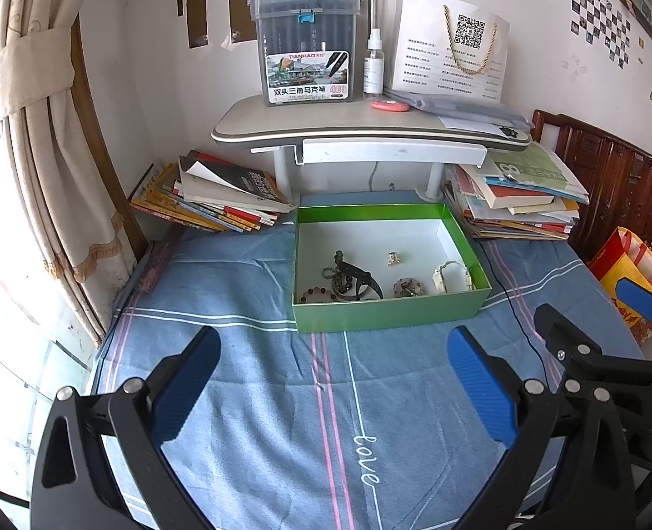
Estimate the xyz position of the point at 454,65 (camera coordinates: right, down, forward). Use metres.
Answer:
(0.222, -0.341, 0.354)

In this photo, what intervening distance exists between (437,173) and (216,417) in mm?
622

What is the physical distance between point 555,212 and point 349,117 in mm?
471

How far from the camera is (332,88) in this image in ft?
1.19

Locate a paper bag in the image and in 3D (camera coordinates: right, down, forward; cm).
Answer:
(450, 46), at (20.4, -35.7, 32.0)

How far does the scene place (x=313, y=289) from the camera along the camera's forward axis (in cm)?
43.7

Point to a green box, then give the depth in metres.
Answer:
(391, 312), 0.358 metres

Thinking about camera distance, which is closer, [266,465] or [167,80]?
[266,465]

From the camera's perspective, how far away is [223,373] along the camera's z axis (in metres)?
0.34

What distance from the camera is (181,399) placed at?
0.07 metres

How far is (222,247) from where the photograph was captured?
507mm

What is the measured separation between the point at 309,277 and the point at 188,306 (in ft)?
0.69

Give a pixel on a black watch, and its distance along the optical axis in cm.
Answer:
(364, 275), 36.3 cm

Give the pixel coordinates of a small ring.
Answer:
(395, 257)

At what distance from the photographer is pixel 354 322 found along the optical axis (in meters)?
0.37

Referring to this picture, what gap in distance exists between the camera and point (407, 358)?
1.171ft

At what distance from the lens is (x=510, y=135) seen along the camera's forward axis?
0.32 meters

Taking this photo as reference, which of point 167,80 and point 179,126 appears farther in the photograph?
point 179,126

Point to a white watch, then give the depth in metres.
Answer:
(453,275), 0.418 metres

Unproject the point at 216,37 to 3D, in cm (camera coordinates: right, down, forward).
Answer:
(-21.6, -43.2, 37.4)

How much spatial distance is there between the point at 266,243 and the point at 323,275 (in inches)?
5.20

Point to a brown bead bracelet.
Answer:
[319, 295]

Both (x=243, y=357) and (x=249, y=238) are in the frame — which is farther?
(x=249, y=238)
